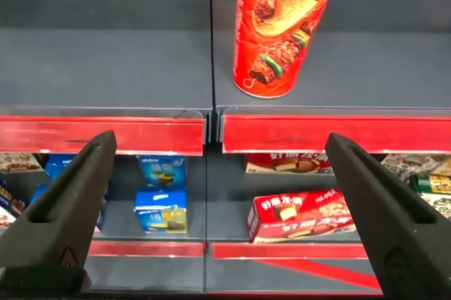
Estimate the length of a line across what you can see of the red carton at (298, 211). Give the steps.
Actual size ≈ 9.1 cm
Edges: (296, 192), (302, 236)
Size in pixels = √((302 - 296)² + (236 - 192)²) = 44 px
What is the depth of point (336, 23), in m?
0.349
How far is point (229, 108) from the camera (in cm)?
26.6
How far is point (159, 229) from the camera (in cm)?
53.7
